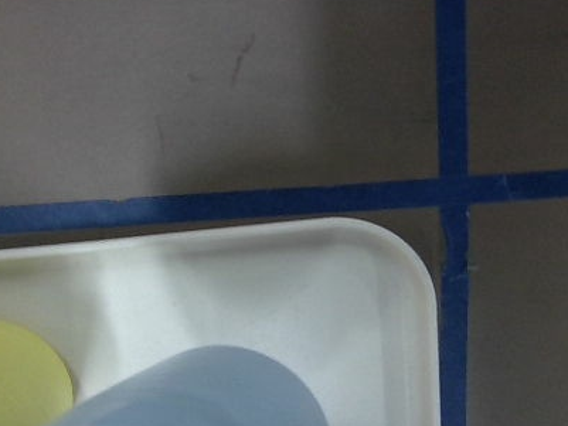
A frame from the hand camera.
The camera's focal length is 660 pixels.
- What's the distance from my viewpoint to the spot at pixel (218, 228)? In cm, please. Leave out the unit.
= 23.2
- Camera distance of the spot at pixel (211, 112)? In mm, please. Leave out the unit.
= 224
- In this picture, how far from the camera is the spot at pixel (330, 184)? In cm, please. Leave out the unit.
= 23.0
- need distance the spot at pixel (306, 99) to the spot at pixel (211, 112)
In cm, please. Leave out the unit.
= 3.2
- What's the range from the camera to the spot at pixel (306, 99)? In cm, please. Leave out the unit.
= 22.3
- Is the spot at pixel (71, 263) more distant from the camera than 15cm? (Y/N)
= Y
